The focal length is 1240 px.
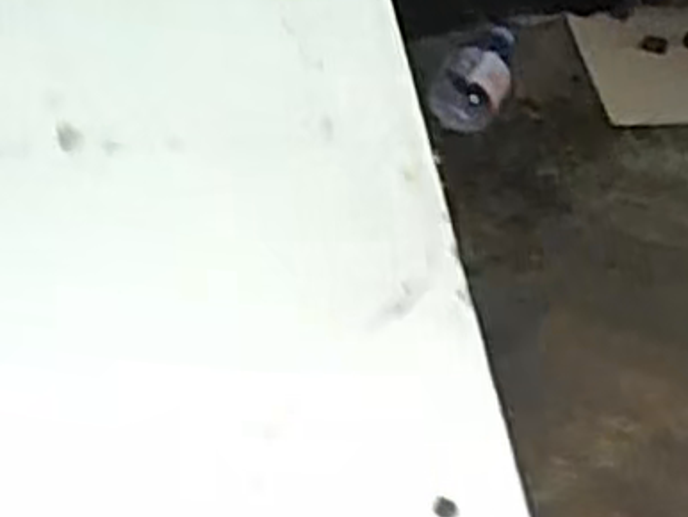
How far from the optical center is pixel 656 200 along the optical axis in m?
1.510

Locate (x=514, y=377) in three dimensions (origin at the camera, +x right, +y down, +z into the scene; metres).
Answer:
(0.178, 0.124, 1.295)

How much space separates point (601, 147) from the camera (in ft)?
5.173

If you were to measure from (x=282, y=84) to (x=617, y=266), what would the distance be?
93.6 centimetres

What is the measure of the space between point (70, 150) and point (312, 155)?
0.343 feet

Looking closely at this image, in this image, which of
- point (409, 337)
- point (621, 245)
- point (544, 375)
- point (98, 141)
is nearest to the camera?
point (409, 337)

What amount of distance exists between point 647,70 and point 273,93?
1198 mm

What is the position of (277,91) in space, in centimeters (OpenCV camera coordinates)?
(-3.0, -7.5, 55.7)

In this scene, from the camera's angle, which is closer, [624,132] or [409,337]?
[409,337]

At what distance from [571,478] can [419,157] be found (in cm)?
74.6

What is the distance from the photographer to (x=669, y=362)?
1314 millimetres

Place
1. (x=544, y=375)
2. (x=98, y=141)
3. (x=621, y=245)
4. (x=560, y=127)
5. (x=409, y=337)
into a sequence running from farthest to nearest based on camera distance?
(x=560, y=127) > (x=621, y=245) > (x=544, y=375) > (x=98, y=141) > (x=409, y=337)

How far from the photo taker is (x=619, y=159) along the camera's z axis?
5.141 ft

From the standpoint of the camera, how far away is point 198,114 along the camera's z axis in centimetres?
54.2

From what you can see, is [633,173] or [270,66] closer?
[270,66]

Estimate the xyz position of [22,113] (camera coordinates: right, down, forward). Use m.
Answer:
(-0.140, -0.063, 0.537)

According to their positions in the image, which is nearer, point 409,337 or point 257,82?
point 409,337

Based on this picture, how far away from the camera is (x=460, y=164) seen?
5.091 feet

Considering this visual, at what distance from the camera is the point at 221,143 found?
53.3 centimetres

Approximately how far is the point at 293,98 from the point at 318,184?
5.5 centimetres

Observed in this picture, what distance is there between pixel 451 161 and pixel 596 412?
1.378 ft

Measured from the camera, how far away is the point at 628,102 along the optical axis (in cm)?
162.2

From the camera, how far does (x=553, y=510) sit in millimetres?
1182
